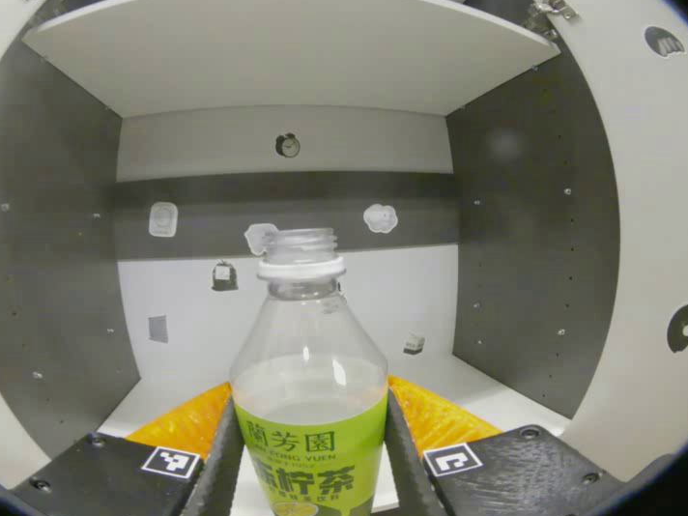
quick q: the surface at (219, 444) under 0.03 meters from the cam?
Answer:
no
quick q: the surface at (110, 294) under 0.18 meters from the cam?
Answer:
no
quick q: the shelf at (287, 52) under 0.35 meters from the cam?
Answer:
yes
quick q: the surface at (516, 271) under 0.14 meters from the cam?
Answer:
no
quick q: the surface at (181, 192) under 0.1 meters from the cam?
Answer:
no
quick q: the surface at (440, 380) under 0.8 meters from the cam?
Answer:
yes
